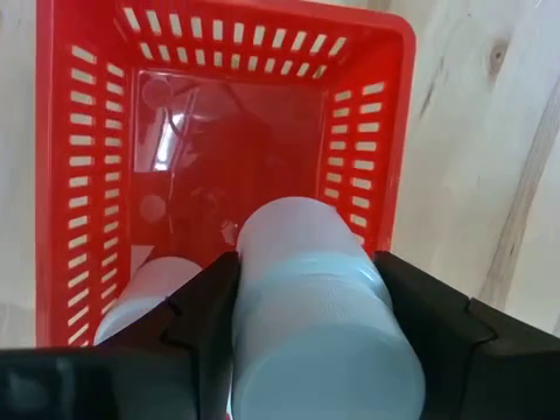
1. For the spot at pixel (x=559, y=75) and the spot at pixel (x=137, y=131), how much farther from the camera is the first (cm)?
2.8cm
2. For the spot at pixel (x=77, y=214) and the spot at pixel (x=427, y=333), how much farther from the camera is the first (cm)?
5.7cm
3. For the spot at pixel (x=483, y=187) and the spot at pixel (x=449, y=377), how much farther from the camera is the first (cm)?
13.1cm
4. distance camera the spot at pixel (x=291, y=119)
Measure in cm.
17.4cm
5. In the actual world, the spot at pixel (x=137, y=131) is how far from the spot at pixel (x=483, y=187) (cm)?
17.2cm
